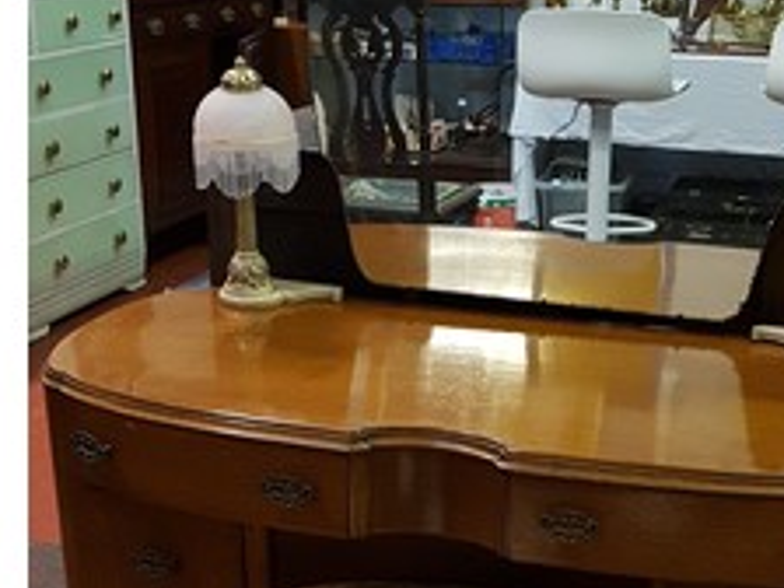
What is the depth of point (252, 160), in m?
1.997
